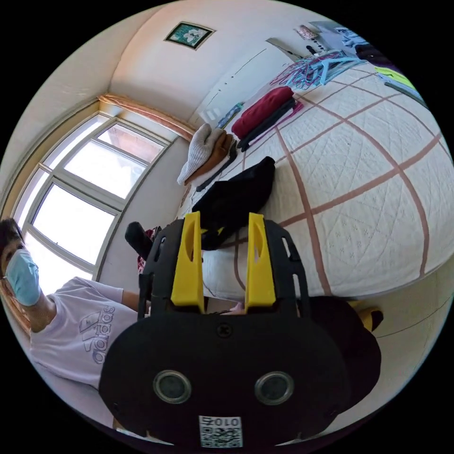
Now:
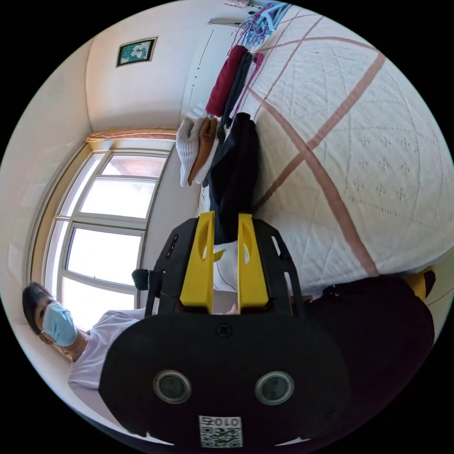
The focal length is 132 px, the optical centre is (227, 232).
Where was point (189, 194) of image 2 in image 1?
[176, 191]
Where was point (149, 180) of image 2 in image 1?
[138, 161]
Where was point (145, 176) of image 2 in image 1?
[136, 156]
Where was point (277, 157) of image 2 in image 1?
[287, 206]
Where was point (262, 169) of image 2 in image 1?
[273, 209]
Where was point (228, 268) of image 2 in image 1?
[214, 273]
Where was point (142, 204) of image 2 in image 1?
[123, 183]
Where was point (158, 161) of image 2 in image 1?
[154, 147]
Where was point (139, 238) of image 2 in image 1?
[112, 217]
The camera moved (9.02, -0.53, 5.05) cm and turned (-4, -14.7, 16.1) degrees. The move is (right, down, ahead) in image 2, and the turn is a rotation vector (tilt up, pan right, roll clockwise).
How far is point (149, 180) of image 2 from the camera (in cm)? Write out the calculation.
Same point in image 1: (138, 161)
Lens distortion: too large to triangulate
Depth by eye ~ 156.2 cm
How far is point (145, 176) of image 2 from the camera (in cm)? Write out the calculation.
Same point in image 1: (136, 156)
Lens distortion: too large to triangulate
Depth by eye ~ 158.8 cm
